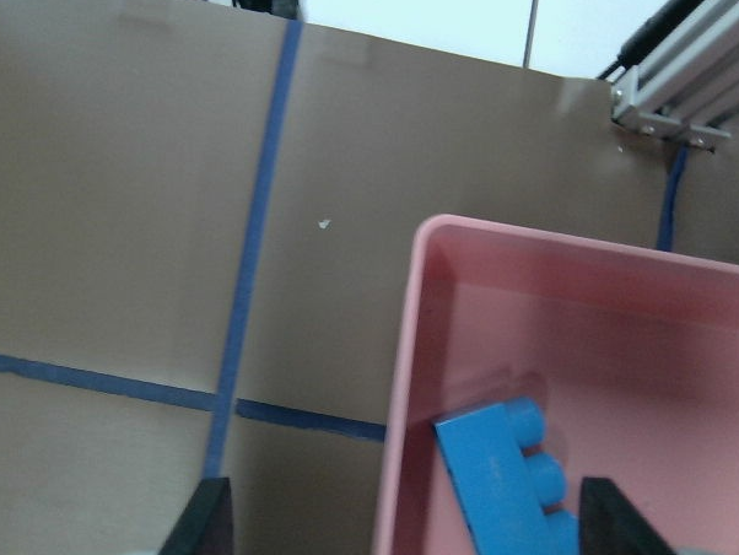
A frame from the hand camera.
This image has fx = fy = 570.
<question>What's the range from the camera to the point at column 421, row 507? I need it in centimeters. No need to be exact. Answer in JSON.</question>
<answer>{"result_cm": 32}</answer>
<question>Who is nearer to the camera, the point at column 464, row 104 or the point at column 489, row 442? Answer in JSON.</question>
<answer>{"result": "point at column 489, row 442"}</answer>
<question>Please report the distance between the lens and the point at column 172, row 220. I need it in centimeters. No need to be exact. Answer in JSON.</question>
<answer>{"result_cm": 34}</answer>
<question>How far is the point at column 421, row 507 to the point at column 464, row 104? I need it in centimeters. No need to be exact. Answer in JSON.</question>
<answer>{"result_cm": 24}</answer>
<question>Distance from the point at column 170, row 177 to the point at column 172, row 220? I need it in centimeters. No need to be exact. Answer in JSON.</question>
<answer>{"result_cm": 3}</answer>
<question>What depth would a depth sensor at the camera report for the point at column 170, row 177? I need it in centimeters. No need to be exact. Answer in JSON.</question>
<answer>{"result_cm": 34}</answer>
<question>Give me the depth of the point at column 28, row 450. I need it in centimeters. No need to be exact. Answer in JSON.</question>
<answer>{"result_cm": 32}</answer>
<question>What's the depth to the point at column 311, row 82? I need it in centimeters. No need to be exact. Answer in JSON.</question>
<answer>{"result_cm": 36}</answer>
